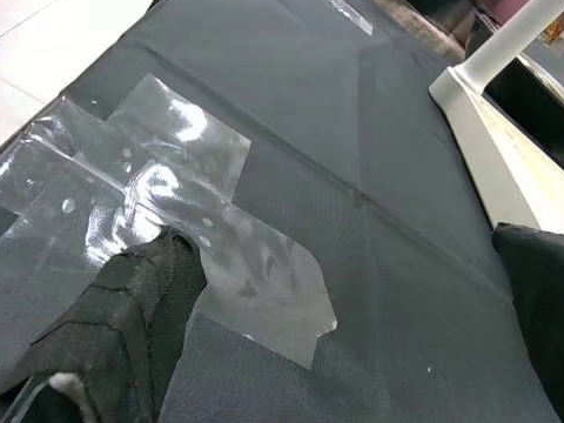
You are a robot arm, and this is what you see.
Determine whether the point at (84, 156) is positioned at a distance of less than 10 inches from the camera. yes
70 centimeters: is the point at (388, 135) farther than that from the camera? no
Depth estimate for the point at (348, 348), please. About 19.6 centimeters from the camera.
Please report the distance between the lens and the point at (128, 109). Close to 20.9 centimeters.
